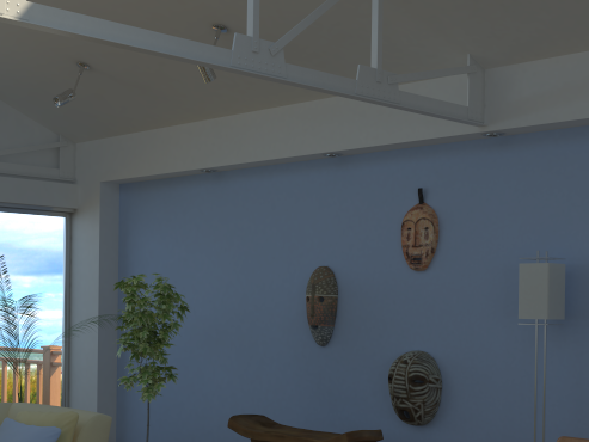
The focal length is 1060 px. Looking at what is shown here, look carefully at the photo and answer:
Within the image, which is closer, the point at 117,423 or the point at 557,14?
the point at 557,14

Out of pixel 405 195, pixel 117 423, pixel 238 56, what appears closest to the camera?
pixel 238 56

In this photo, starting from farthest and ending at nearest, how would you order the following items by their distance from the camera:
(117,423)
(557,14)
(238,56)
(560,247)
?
(117,423), (560,247), (557,14), (238,56)

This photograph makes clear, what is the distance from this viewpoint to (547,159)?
6.11m

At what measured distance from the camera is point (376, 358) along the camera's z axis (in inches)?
268

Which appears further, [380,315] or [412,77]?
[380,315]

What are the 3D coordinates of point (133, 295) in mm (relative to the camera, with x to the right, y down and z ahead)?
(-1007, 465, 6559)

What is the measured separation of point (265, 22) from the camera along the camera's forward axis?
6303 millimetres

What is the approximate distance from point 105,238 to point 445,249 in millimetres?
3220

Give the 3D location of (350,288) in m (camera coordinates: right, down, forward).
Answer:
(0.37, 0.45, 7.00)

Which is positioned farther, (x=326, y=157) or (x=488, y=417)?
(x=326, y=157)

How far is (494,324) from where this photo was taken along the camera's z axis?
6.25 m

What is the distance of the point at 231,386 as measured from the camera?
769cm

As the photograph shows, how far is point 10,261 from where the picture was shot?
841 centimetres

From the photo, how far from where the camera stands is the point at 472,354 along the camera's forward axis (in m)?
6.33

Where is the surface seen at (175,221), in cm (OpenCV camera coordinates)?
(-93, 0, 824)

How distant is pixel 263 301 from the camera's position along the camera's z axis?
7.53 m

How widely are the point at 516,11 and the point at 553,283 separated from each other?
1429mm

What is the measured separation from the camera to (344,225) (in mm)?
7066

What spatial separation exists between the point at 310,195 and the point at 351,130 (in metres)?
0.67

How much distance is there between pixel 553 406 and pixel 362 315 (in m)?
1.44

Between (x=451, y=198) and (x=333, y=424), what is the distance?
170 cm

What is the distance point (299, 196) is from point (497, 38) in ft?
6.50
